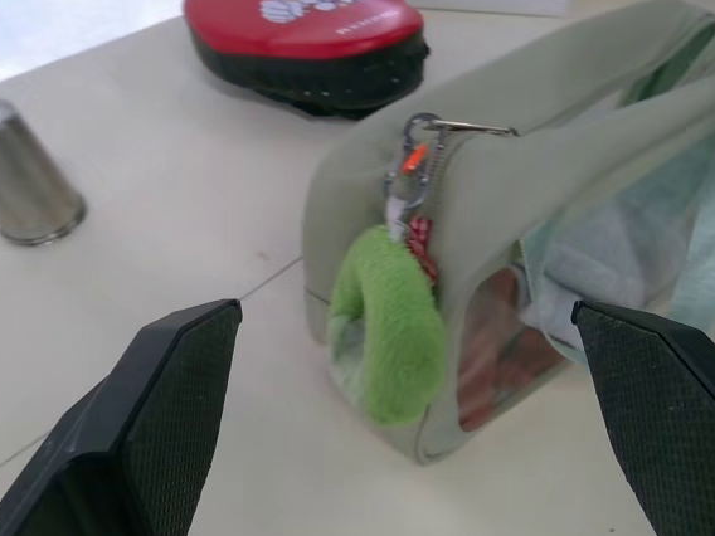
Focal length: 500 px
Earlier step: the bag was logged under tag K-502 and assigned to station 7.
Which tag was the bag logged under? The bag was logged under tag K-502.
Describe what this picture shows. Between two dark gripper fingers, a pale greyish-green bag with a fuzzy green charm clipped to it lies on a light surface, near a red and black item and a metallic cylinder.
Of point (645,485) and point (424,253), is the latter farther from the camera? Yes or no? yes
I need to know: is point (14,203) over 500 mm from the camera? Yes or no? no
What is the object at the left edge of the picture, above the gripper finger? It is a shiny, metallic-looking cylinder, only partly in view.
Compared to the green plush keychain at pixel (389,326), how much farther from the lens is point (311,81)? around 267 mm
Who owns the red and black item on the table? The photo can't tell me who owns it.
